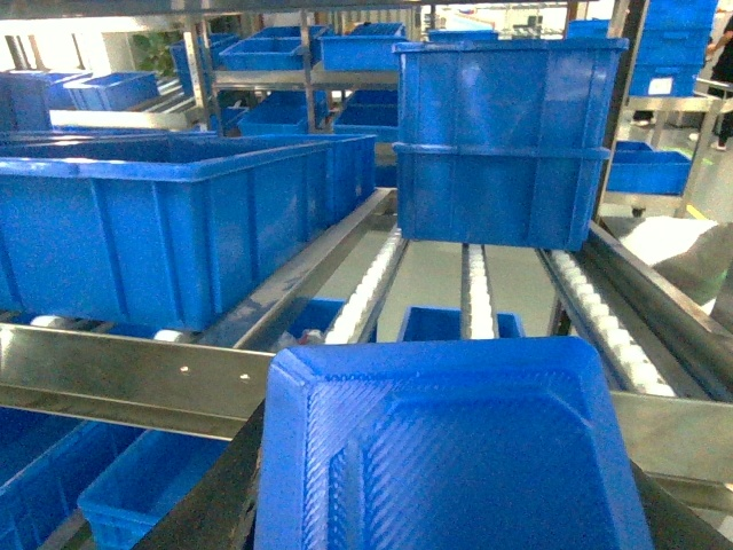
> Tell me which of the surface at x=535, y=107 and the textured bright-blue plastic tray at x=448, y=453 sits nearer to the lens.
The textured bright-blue plastic tray at x=448, y=453
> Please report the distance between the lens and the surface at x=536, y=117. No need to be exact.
733 millimetres
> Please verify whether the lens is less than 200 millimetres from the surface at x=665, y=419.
No
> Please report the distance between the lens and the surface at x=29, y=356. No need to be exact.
446 millimetres
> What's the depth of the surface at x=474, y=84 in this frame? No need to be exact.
734 millimetres
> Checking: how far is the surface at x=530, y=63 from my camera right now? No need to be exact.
705 millimetres
